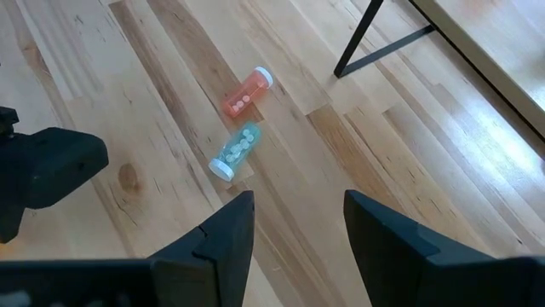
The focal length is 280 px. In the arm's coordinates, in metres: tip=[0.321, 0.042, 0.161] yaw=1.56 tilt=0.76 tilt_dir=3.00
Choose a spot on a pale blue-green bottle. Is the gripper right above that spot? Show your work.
Pale blue-green bottle: pixel (234, 153)
Going straight down, the gripper lands at: (267, 241)
Gap right in the picture ≈ -0.036 m
Gap up in the picture ≈ 0.082 m
Picture right, in the arm's axes = (cos(yaw), sin(yaw)) = (cos(1.56), sin(1.56)) = (0.011, 1.000)
Picture up, in the arm's axes = (-sin(yaw), cos(yaw)) = (-1.000, 0.011)
Move = gap right × picture right + gap up × picture up = -0.036 × (0.011, 1.000) + 0.082 × (-1.000, 0.011) = (-0.082, -0.035) m
New position = tip + move = (0.321, 0.042) + (-0.082, -0.035) = (0.239, 0.007) m
Distance to move = √((-0.082)² + (-0.035)²) = 0.089 m
Lined up (within 0.02 m)? 0.089 ≥ 0.02, so no
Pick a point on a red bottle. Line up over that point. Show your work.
Red bottle: pixel (248, 92)
Going straight down, the gripper lands at: (267, 241)
Gap right in the picture ≈ -0.026 m
Gap up in the picture ≈ 0.162 m
Picture right, in the arm's axes = (cos(yaw), sin(yaw)) = (cos(1.56), sin(1.56)) = (0.011, 1.000)
Picture up, in the arm's axes = (-sin(yaw), cos(yaw)) = (-1.000, 0.011)
Move = gap right × picture right + gap up × picture up = -0.026 × (0.011, 1.000) + 0.162 × (-1.000, 0.011) = (-0.162, -0.024) m
New position = tip + move = (0.321, 0.042) + (-0.162, -0.024) = (0.159, 0.018) m
Distance to move = √((-0.162)² + (-0.024)²) = 0.164 m
Already lined up (within 0.02 m)? 0.164 ≥ 0.02, so no
